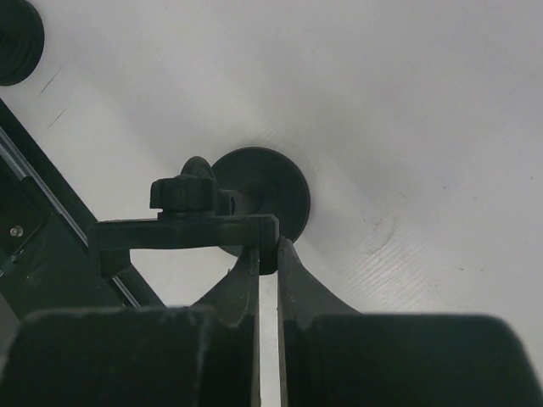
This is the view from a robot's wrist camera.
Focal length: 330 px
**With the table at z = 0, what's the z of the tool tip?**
18.9 cm.

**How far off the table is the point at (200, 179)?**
21.2 cm.

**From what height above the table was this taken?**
33.5 cm.

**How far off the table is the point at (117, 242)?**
22.6 cm.

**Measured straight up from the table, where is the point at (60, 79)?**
0.0 cm.

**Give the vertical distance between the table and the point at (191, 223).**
21.9 cm.

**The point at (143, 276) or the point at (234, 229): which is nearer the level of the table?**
The point at (143, 276).

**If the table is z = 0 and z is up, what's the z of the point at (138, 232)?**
22.4 cm.

